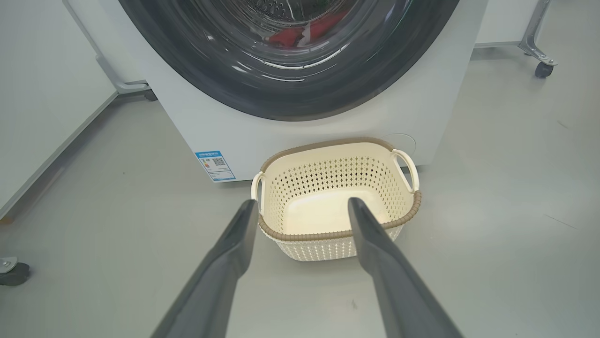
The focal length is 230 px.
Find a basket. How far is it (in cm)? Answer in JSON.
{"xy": [317, 174], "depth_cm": 54.1}
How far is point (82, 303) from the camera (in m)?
0.472
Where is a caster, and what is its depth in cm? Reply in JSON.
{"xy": [544, 69], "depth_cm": 77.7}
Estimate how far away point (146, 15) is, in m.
0.315
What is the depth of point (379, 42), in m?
0.336
